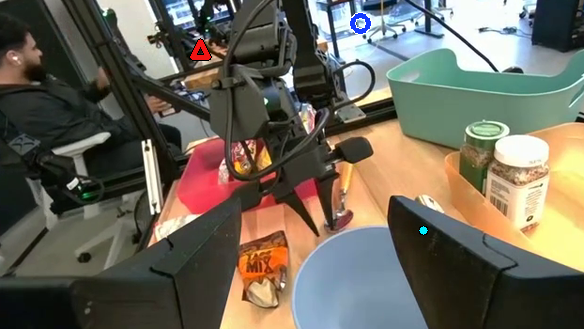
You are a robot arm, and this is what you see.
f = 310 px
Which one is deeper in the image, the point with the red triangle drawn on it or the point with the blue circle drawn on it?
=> the point with the blue circle drawn on it
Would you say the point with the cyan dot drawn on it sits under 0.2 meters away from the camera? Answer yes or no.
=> yes
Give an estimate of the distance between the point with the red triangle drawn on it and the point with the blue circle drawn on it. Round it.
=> about 3.3 meters
